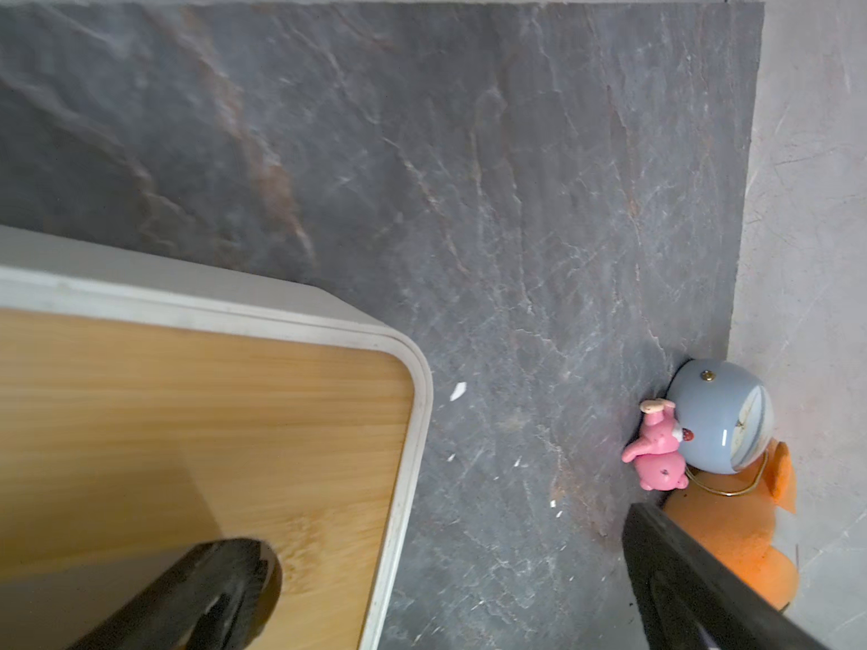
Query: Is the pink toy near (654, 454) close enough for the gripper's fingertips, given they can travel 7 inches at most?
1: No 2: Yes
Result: 1
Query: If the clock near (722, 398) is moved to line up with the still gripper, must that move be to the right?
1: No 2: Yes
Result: 1
